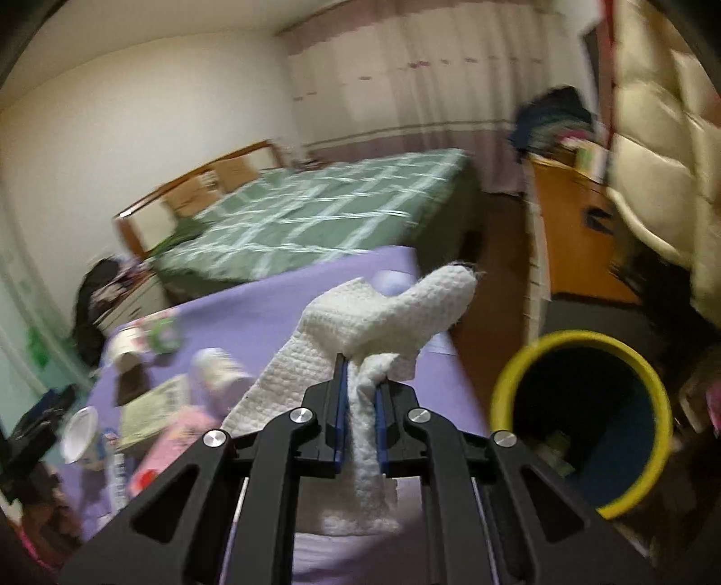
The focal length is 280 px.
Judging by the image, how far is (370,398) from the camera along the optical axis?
93mm

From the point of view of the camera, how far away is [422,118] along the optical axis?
2.397 meters

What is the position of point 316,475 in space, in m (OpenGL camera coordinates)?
(-0.012, -0.051, -0.066)

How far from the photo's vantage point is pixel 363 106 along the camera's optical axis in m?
2.586

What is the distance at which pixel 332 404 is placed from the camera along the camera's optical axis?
8.2 cm

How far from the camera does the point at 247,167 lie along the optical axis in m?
2.369

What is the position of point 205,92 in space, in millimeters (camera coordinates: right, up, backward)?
(-1521, 2029, -1905)

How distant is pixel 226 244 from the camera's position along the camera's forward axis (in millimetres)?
1258

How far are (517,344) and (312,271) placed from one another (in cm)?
114.4

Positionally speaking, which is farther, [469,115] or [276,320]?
[469,115]

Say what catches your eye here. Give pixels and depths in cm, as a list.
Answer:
- white paper towel (383, 324): 10.7 cm

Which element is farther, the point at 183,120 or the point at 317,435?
the point at 183,120

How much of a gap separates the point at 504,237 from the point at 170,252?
7.926 ft

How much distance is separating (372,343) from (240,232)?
1437 mm

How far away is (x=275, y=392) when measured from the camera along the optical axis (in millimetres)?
112

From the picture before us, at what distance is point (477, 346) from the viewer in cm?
120.7

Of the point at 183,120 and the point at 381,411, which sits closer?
the point at 381,411

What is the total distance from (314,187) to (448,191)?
34.67 inches
